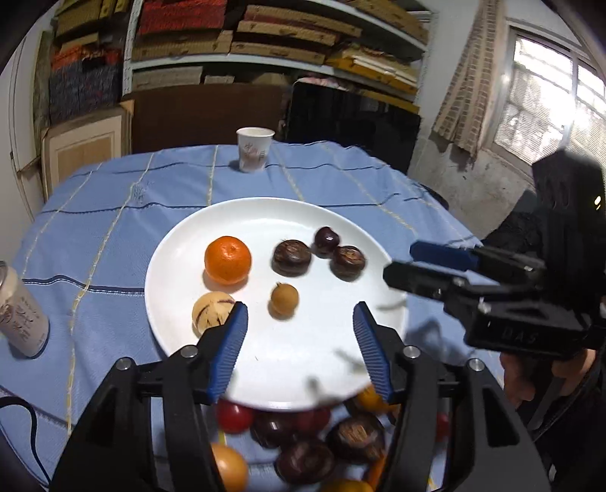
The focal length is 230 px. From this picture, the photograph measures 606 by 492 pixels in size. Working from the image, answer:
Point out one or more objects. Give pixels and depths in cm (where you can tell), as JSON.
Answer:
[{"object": "small tan fruit", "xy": [284, 299], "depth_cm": 19.4}, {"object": "pale striped fruit", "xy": [210, 310], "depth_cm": 16.4}, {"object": "drink can", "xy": [21, 322]}, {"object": "paper cup", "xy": [254, 150], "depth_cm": 41.1}, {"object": "largest", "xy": [291, 257], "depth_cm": 24.1}, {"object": "white plate", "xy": [181, 242], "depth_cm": 22.8}]

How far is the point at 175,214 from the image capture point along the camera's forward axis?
0.304m

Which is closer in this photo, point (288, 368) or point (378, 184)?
point (288, 368)

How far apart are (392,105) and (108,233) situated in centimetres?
160.7

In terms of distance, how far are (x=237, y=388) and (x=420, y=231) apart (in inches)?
15.19

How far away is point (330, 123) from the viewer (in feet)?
3.897

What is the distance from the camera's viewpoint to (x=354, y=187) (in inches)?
18.78

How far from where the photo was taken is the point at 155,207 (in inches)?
12.02

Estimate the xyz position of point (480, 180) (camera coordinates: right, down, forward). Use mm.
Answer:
(1153, -439, 1104)

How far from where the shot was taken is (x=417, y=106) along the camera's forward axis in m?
1.312

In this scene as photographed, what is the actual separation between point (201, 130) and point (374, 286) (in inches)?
46.80

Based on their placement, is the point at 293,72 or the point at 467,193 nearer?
the point at 293,72

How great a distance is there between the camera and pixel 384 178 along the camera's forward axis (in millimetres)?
531

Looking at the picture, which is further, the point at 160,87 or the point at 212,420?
the point at 160,87

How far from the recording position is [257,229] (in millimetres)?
289

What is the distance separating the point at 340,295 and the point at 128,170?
49.0 centimetres

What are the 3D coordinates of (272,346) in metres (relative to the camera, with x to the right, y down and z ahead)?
(-0.023, 0.083, 0.186)

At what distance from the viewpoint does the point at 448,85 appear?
109.2cm
